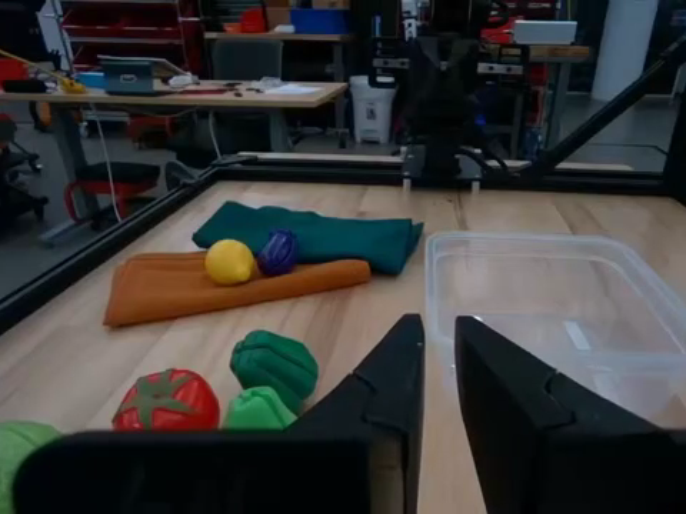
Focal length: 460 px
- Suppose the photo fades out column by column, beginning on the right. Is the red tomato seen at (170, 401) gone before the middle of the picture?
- no
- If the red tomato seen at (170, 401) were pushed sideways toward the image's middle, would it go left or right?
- right
